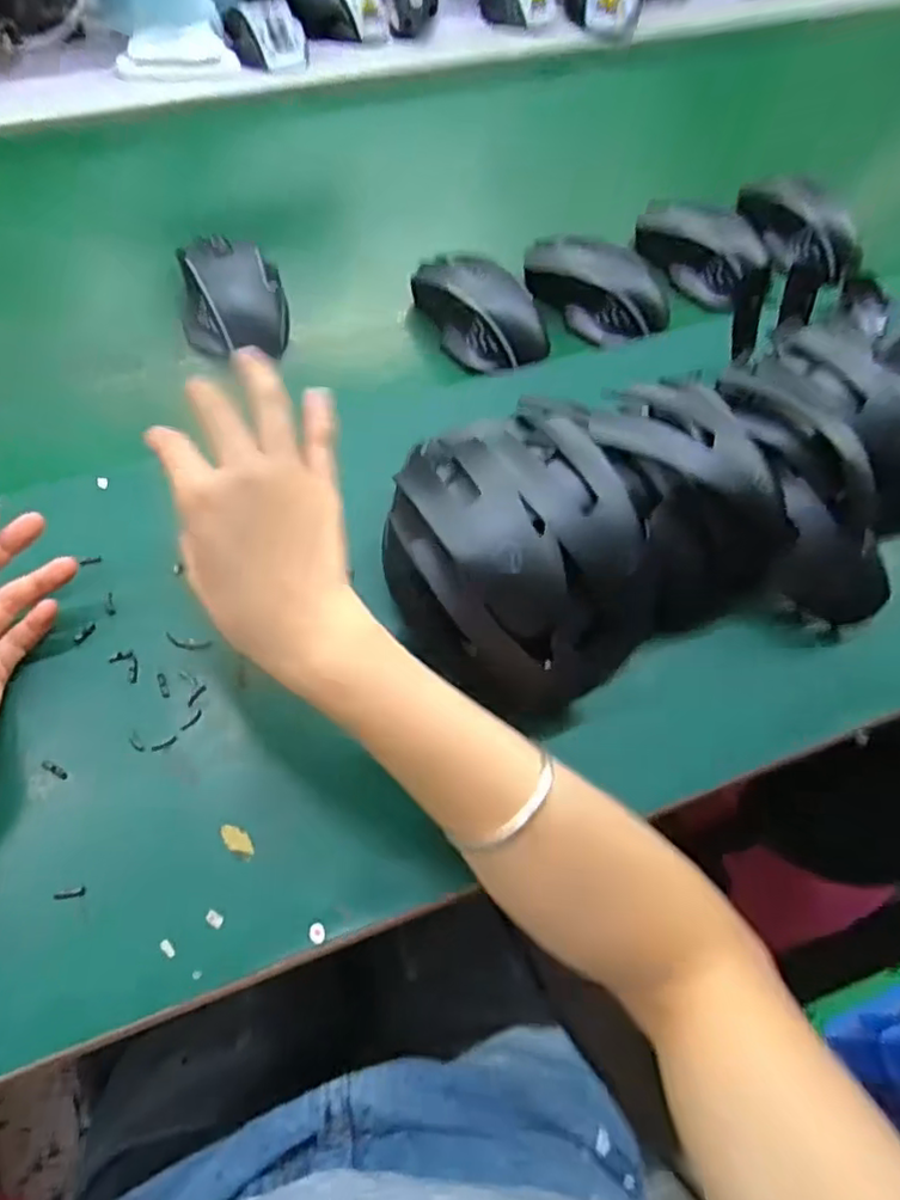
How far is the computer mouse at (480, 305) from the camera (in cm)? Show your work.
Edge pixels: (416, 311), (540, 312)
True size ≈ 9.0 cm
Apparent size = sqrt((540 - 416)^2 + (312 - 311)^2) = 124 px
Focal length ≈ 730 px
Distance = focal length * true size / apparent size = 730 * 9.0 / 124 = 53.0 cm
